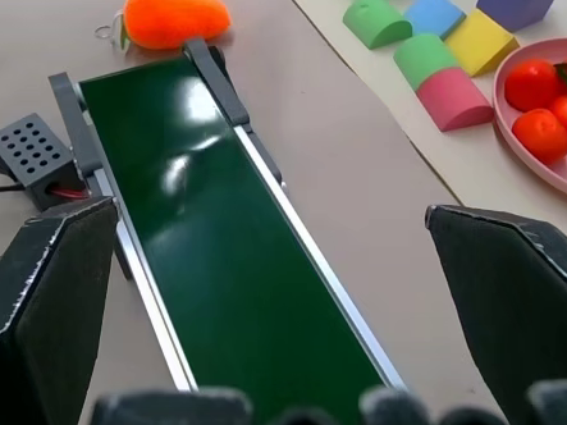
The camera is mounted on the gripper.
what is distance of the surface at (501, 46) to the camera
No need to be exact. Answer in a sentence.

The surface at (501, 46) is at a depth of 17 inches.

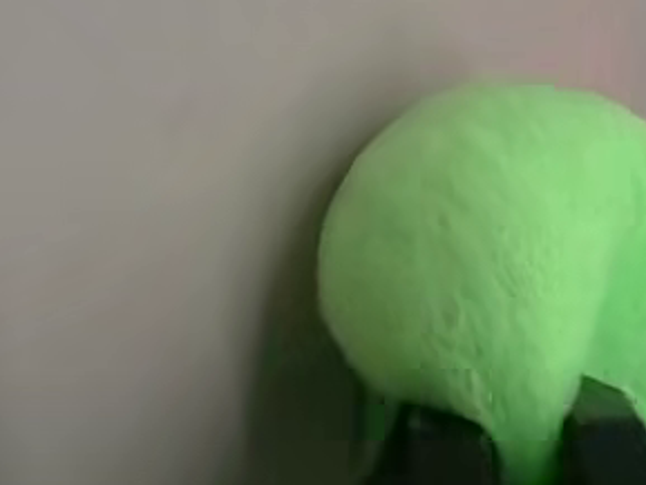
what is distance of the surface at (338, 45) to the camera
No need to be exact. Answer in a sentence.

The surface at (338, 45) is at a depth of 4 inches.

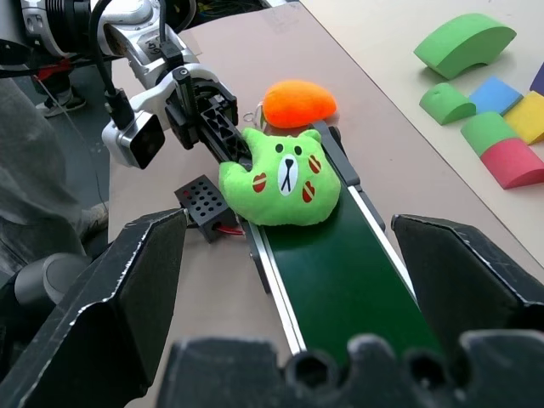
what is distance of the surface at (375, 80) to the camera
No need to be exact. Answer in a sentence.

The surface at (375, 80) is at a depth of 20 inches.

